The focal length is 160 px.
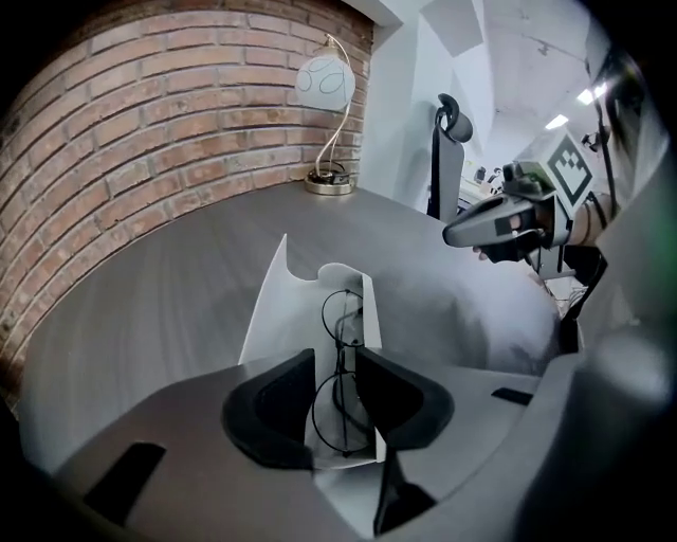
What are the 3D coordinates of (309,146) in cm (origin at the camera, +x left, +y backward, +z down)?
(9.0, -44.5, -41.9)

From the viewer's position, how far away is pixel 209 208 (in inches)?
13.01

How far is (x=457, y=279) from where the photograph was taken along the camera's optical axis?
207mm

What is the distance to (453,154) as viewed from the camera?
19.84 inches

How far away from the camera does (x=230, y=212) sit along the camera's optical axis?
31.3 centimetres

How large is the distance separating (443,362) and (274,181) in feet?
1.881

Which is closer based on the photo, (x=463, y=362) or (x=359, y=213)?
(x=463, y=362)

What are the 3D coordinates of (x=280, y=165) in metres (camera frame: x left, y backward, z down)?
(0.172, -0.425, -0.332)

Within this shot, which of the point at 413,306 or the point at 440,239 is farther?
the point at 440,239

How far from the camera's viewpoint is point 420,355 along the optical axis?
0.131 meters

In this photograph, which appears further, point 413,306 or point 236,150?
point 236,150

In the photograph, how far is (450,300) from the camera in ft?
0.589

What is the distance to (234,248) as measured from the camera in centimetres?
22.3

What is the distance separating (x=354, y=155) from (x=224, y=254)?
2.156 feet

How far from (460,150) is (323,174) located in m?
0.784

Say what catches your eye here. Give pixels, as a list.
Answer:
- open white glasses case (277, 301)

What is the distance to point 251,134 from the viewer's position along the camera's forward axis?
1.026ft

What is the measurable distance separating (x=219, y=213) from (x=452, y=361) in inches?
19.02
